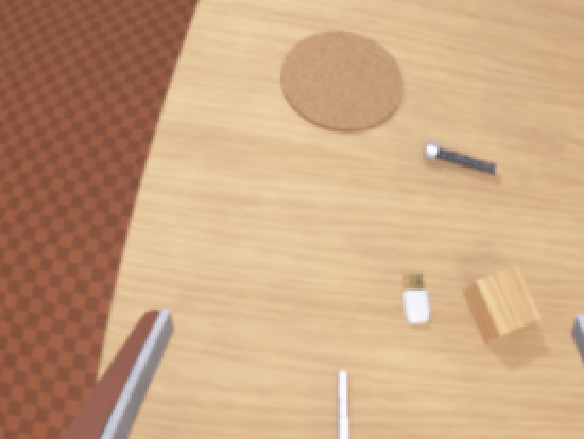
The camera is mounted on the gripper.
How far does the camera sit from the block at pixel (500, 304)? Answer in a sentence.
The estimated depth of the block at pixel (500, 304) from the camera is 34.2 centimetres.

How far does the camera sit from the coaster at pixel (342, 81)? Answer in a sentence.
The estimated depth of the coaster at pixel (342, 81) from the camera is 43.1 centimetres.

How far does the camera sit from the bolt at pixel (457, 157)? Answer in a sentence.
The estimated depth of the bolt at pixel (457, 157) from the camera is 40.1 centimetres.

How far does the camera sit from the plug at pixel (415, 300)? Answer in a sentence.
The estimated depth of the plug at pixel (415, 300) from the camera is 36.1 centimetres.

